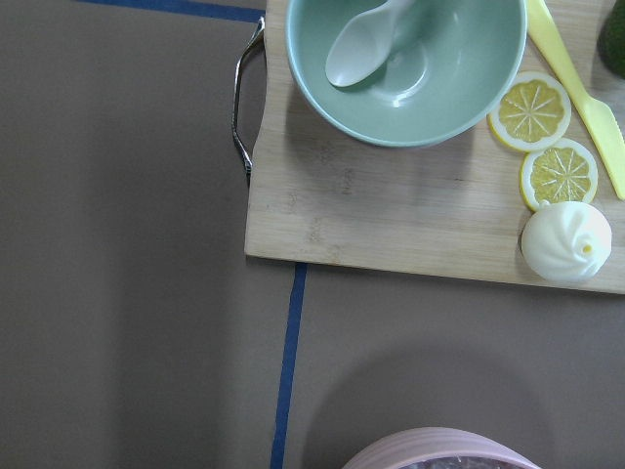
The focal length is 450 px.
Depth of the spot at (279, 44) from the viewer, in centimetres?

About 32.3 cm from the camera.

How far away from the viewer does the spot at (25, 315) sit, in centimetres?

The depth is 34.6 cm.

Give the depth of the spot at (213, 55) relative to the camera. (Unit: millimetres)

About 335 mm.

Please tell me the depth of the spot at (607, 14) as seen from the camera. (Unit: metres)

The spot at (607, 14) sits about 0.330 m away.

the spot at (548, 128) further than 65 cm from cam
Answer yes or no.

no

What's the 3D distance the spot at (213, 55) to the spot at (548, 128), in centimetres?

About 25.3 cm.

